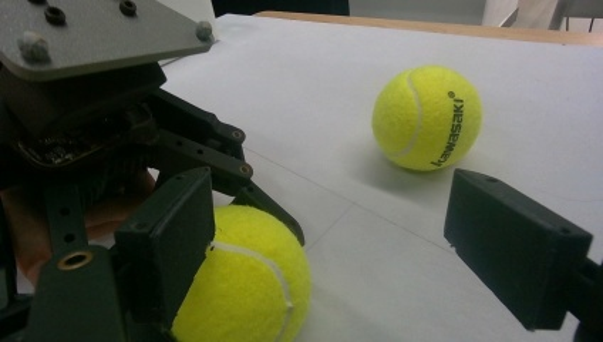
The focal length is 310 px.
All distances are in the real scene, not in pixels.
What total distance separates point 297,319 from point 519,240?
0.283ft

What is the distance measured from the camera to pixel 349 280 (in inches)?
6.44

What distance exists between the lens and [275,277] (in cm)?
11.4

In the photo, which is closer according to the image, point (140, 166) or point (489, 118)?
point (140, 166)

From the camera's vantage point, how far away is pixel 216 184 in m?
0.158

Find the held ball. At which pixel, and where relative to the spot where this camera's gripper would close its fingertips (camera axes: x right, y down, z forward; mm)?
(256, 284), offset (-25, 32, -2)

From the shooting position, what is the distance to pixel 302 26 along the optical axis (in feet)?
1.667

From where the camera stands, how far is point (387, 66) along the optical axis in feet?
1.140

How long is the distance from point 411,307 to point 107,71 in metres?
0.159

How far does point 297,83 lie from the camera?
35.1 cm

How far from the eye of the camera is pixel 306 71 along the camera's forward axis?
0.369 meters

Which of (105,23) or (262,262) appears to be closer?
(105,23)

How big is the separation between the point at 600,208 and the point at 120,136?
24.6 centimetres

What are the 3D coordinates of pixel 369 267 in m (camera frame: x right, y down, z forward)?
(0.037, 0.052, 0.167)

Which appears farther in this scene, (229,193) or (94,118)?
(229,193)

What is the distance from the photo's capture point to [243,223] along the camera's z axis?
12.0 centimetres

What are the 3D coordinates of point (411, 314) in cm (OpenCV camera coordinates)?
(5.3, 6.7, 14.5)

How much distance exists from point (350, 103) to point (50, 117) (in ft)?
0.809
